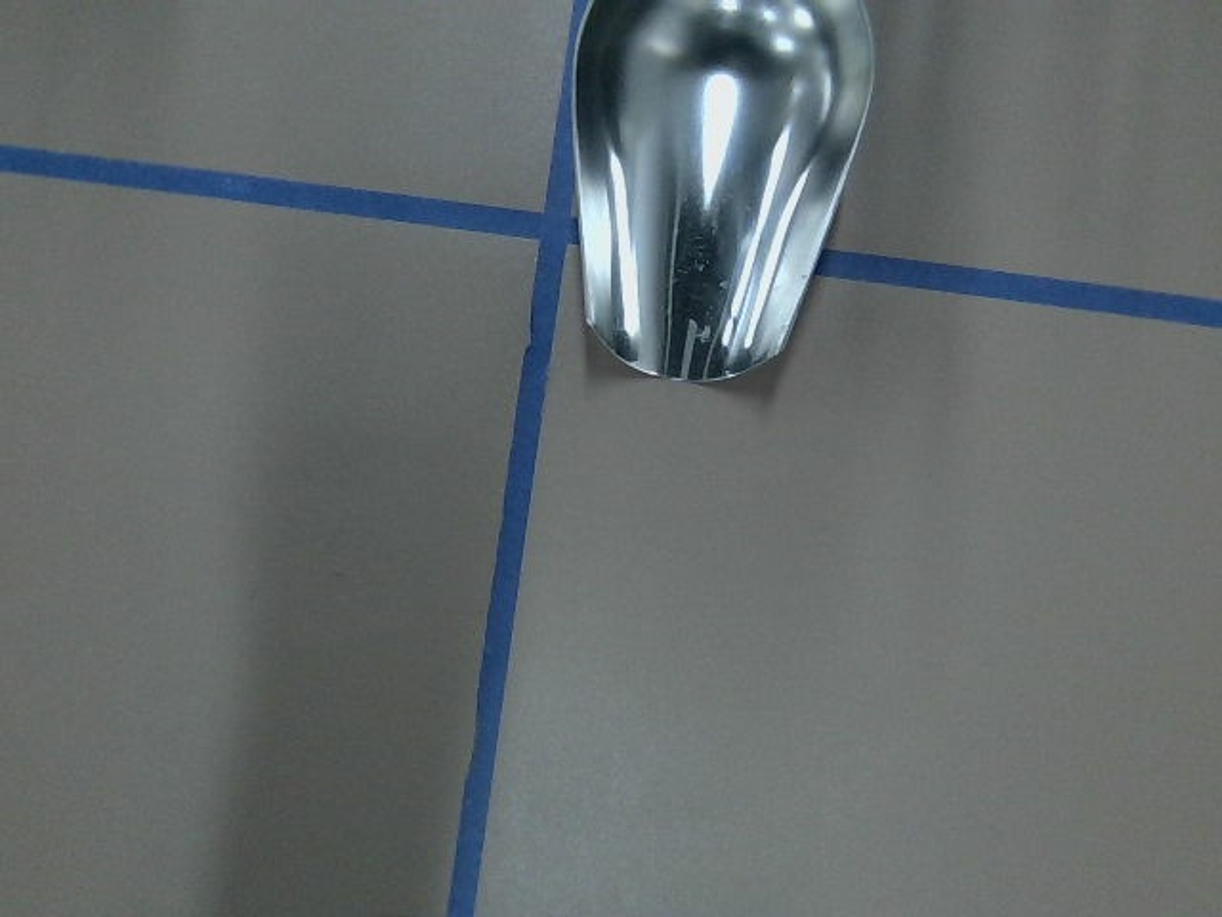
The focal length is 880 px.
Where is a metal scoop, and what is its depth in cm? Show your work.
Pixel: (718, 109)
Edges: (579, 190), (841, 190)
Size in the image = 841 − 579 = 262 px
True size ≈ 9.1 cm
Depth = focal length × true size ÷ size in the image = 880 × 9.1 ÷ 262 = 30.6 cm
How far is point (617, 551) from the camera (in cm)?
32.7
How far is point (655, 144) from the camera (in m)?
0.299
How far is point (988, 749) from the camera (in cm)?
32.5
